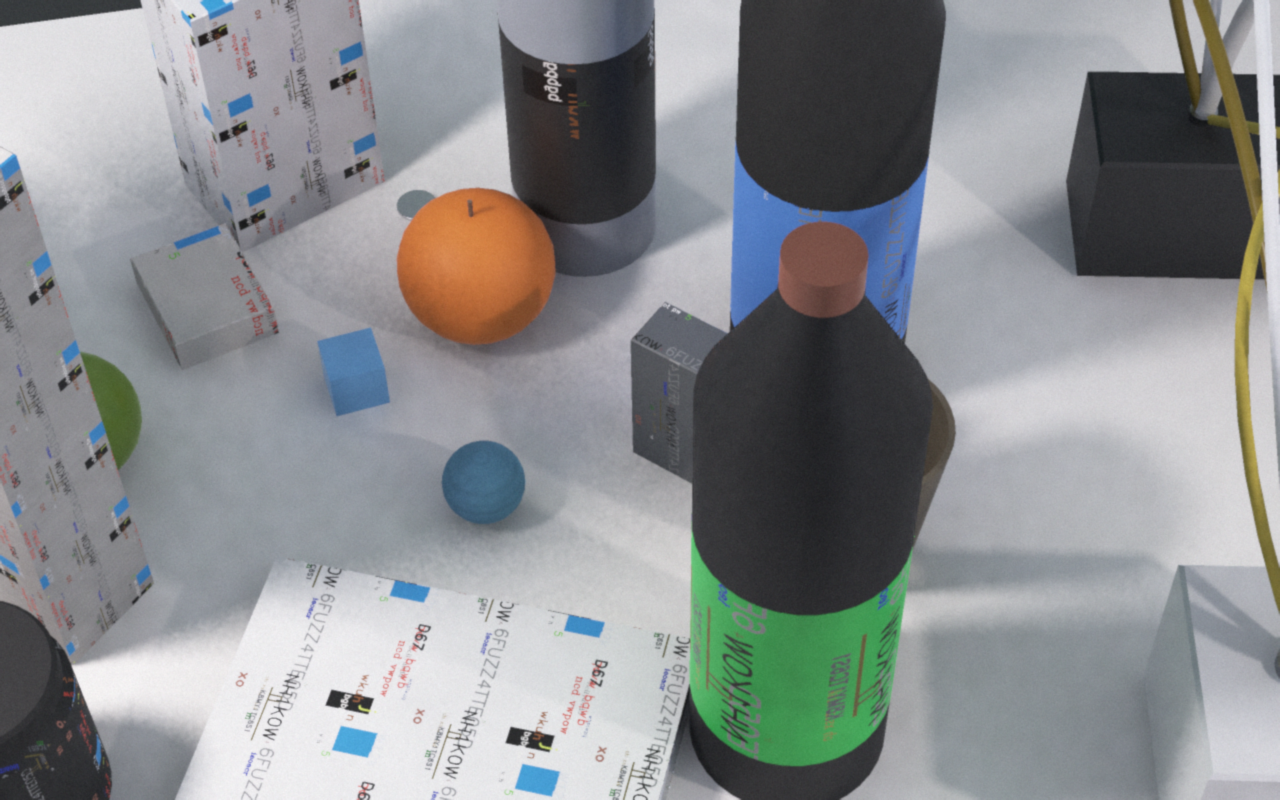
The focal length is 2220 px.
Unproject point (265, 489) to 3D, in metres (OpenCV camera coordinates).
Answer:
(-0.183, 0.044, 1.082)

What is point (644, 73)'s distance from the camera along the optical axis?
1.080 meters

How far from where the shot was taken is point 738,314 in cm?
107.7

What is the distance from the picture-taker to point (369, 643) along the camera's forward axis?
99.6cm

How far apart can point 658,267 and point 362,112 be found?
0.575 feet

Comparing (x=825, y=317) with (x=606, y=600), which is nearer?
(x=825, y=317)

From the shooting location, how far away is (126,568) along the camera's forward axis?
1020mm

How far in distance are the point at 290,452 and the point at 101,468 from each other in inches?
5.66

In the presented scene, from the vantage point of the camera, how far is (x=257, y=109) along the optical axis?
1.117 m

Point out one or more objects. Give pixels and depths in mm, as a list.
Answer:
- coin [413,203]: 1199 mm
- ball [483,482]: 1038 mm

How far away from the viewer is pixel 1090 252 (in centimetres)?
114.7

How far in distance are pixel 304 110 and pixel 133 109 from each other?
0.160 m

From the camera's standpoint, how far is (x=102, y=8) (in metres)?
2.283

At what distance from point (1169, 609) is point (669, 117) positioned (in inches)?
17.08

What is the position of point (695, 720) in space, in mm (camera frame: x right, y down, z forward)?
(24, 140, 967)

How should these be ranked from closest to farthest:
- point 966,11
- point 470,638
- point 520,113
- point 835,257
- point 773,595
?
point 835,257, point 773,595, point 470,638, point 520,113, point 966,11

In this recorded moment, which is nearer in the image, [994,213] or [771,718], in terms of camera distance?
[771,718]

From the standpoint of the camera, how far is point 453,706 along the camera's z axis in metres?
0.975
